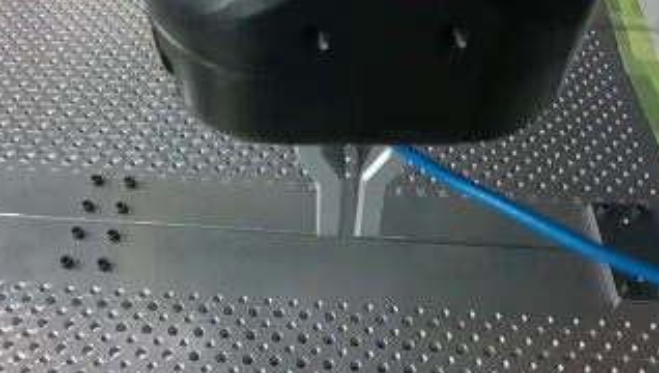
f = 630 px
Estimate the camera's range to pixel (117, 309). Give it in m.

0.484 metres

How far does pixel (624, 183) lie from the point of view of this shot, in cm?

59.8 centimetres

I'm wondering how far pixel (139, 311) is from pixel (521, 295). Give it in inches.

11.9 inches

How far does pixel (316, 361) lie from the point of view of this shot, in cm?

46.6 centimetres

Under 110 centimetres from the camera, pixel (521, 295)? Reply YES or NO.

YES

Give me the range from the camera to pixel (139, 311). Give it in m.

0.484 metres

